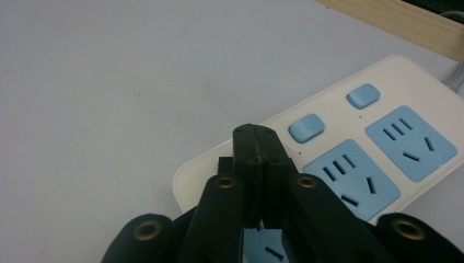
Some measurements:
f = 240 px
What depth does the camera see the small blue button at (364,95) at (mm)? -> 132mm
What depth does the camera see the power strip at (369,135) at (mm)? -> 121mm
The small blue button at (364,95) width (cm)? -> 1.0cm
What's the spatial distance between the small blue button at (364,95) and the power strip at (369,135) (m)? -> 0.024m
